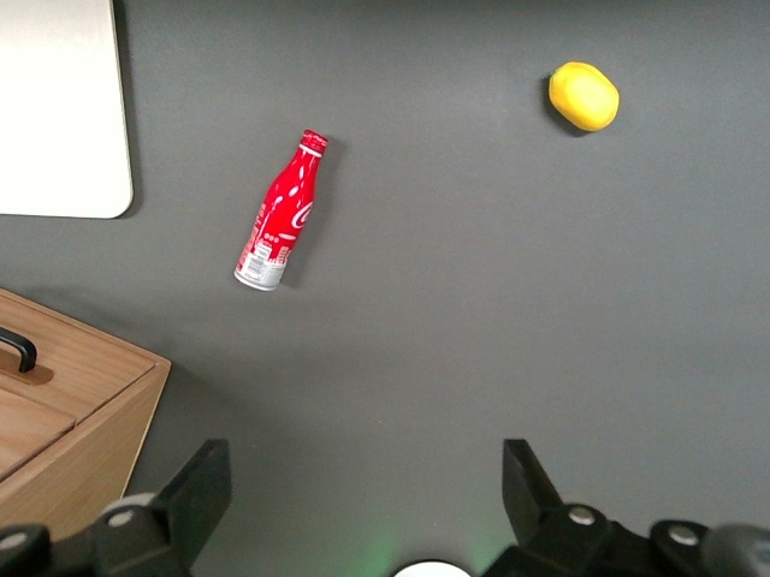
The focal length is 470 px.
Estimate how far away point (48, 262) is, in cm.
57.0
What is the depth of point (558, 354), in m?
0.59
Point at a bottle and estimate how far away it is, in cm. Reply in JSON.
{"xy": [280, 213], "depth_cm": 50.8}
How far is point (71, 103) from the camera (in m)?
0.52
